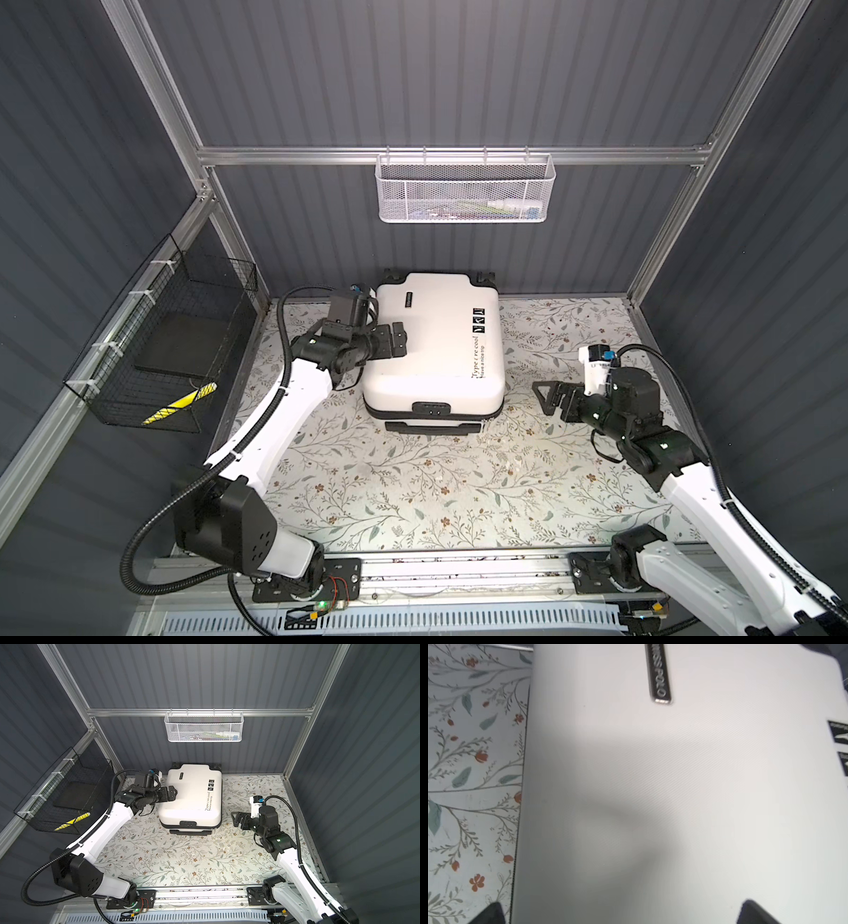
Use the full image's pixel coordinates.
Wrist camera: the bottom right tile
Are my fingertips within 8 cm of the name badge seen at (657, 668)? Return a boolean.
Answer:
False
